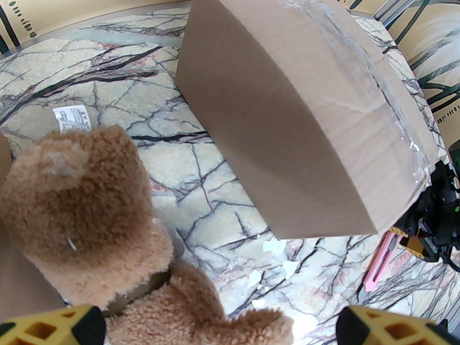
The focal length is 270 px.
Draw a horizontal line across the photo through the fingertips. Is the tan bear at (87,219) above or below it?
above
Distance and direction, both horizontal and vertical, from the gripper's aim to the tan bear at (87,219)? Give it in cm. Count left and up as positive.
(6.9, 0.4)
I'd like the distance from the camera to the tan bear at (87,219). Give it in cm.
14.1
